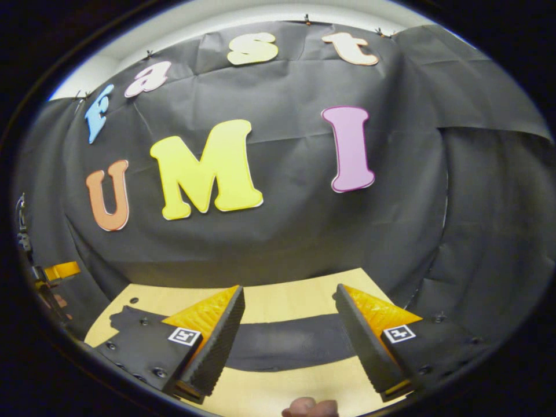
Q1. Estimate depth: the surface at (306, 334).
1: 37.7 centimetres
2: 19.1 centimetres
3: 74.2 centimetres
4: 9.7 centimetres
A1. 1

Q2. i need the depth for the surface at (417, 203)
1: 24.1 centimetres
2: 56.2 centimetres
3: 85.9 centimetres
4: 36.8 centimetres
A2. 2

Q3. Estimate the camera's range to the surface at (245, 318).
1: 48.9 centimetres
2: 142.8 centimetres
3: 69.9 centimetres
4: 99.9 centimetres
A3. 1

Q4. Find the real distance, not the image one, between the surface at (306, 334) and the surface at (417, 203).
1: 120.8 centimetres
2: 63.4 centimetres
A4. 2

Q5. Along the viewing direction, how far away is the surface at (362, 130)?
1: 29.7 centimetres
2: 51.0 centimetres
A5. 2

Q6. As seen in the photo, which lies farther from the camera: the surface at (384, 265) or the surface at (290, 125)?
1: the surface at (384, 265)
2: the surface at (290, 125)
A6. 1

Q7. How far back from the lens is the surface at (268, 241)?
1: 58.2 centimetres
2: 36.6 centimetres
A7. 1

